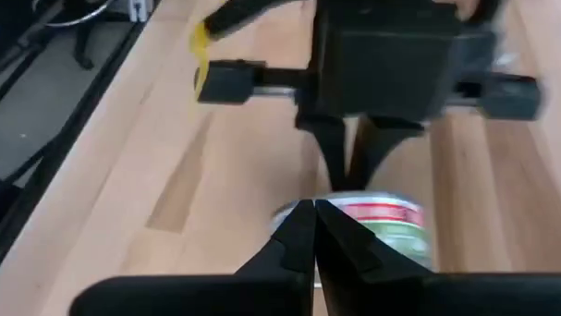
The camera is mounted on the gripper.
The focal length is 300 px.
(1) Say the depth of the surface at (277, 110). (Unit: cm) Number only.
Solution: 26.6
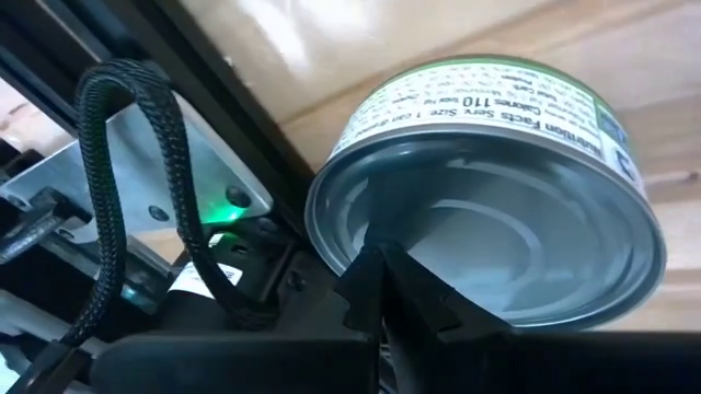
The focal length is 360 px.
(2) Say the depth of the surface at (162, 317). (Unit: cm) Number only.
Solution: 11.8
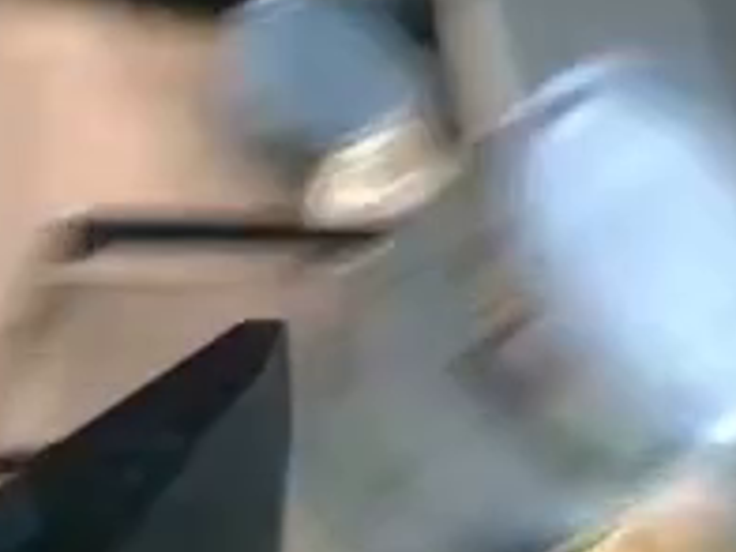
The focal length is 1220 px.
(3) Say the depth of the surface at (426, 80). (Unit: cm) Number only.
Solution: 60.0
